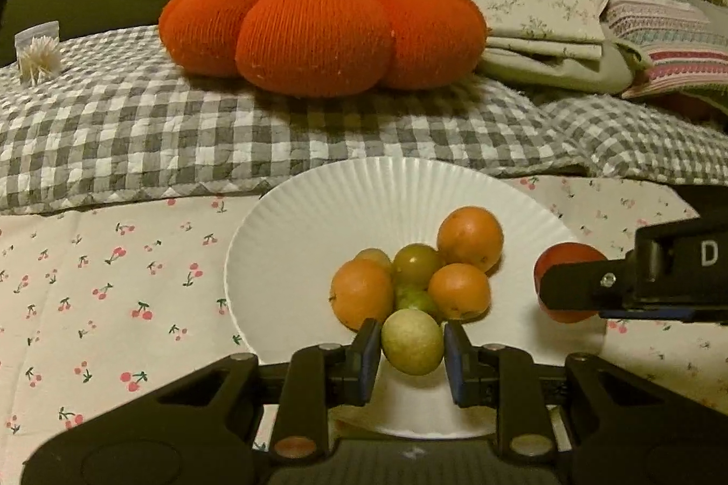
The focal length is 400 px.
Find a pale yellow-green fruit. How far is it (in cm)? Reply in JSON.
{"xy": [413, 347], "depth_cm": 14.6}
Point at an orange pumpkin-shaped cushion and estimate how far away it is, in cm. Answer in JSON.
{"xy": [314, 34], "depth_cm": 27.2}
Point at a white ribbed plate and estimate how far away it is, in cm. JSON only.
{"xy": [311, 223], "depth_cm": 24.7}
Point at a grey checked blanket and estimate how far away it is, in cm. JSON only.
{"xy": [123, 129], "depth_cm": 26.4}
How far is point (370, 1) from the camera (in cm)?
29.7
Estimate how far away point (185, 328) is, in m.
0.195
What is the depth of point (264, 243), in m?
0.217
